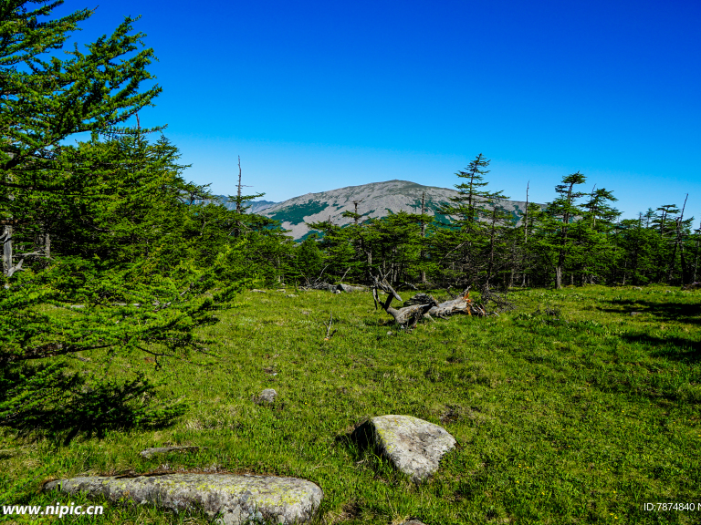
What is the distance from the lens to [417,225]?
3897 cm

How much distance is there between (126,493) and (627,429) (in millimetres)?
10866

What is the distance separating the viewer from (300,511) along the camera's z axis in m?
5.30

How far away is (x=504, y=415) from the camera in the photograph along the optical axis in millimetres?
9378

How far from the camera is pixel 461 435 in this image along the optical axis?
8.40 meters

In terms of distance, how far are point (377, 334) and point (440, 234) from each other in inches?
875

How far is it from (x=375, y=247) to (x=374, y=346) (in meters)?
25.8

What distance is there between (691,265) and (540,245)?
31.7m

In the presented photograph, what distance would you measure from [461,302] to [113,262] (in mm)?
18555

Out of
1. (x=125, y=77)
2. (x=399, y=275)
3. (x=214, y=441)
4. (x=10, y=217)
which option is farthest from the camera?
(x=399, y=275)

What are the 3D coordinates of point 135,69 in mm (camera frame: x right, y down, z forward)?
(-2753, -2500, 4705)

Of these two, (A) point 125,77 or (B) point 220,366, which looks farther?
(B) point 220,366

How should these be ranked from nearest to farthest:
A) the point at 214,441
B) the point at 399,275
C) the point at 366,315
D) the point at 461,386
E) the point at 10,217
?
the point at 10,217 → the point at 214,441 → the point at 461,386 → the point at 366,315 → the point at 399,275

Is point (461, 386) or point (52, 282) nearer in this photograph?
point (52, 282)

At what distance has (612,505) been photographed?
5.77 metres

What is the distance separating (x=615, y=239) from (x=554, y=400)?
156ft

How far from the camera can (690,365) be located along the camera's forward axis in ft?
36.9

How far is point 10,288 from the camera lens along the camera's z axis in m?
4.91

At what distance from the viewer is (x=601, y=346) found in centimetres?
1359

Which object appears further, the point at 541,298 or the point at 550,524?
the point at 541,298

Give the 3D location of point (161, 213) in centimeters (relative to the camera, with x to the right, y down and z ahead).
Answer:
(-887, -231, 1711)

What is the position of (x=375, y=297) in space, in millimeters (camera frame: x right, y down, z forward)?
(1712, 2252, 21839)

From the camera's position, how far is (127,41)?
4.66 meters
